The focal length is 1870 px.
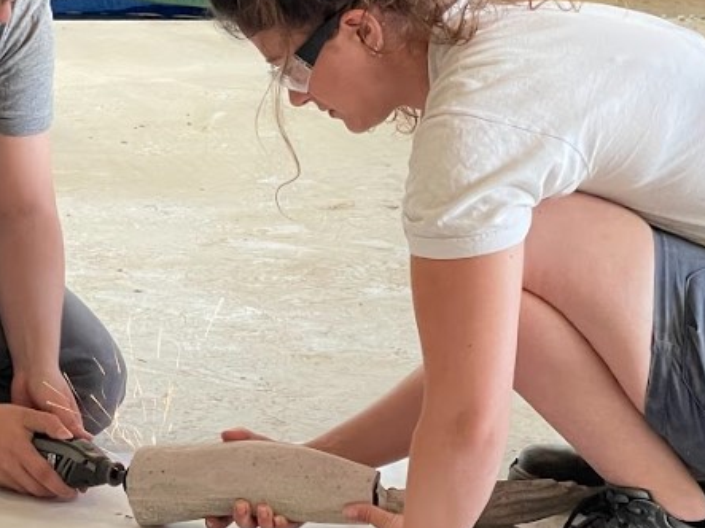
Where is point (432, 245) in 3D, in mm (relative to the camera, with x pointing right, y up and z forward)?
(71, 17, 1688)

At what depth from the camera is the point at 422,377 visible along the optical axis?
2.05m

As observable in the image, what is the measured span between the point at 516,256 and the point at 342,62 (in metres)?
0.24

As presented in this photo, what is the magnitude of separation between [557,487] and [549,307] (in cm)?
35

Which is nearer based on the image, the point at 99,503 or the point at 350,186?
the point at 99,503

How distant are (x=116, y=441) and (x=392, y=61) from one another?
0.84 metres

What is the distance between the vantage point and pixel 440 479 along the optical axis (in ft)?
5.97

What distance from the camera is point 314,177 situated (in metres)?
3.89

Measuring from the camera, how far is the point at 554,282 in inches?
74.4

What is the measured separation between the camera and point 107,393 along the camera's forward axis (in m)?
2.39

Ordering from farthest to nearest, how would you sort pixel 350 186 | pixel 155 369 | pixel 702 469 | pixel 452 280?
pixel 350 186 > pixel 155 369 > pixel 702 469 > pixel 452 280

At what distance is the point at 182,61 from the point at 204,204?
1.40 meters

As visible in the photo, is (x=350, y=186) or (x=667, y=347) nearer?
(x=667, y=347)

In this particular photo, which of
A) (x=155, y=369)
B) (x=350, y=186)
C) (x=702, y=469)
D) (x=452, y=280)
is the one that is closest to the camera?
(x=452, y=280)

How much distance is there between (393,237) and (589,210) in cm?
163

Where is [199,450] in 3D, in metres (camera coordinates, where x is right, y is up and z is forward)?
(-0.17, -0.21, 2.08)

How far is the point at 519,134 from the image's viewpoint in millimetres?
1720

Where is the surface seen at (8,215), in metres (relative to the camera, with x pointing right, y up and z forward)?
(-0.41, 0.06, 2.22)

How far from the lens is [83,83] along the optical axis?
4705 mm

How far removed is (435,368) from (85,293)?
4.85ft

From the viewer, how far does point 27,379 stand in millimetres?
2249

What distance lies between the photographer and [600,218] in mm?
1885

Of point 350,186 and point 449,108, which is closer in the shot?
point 449,108
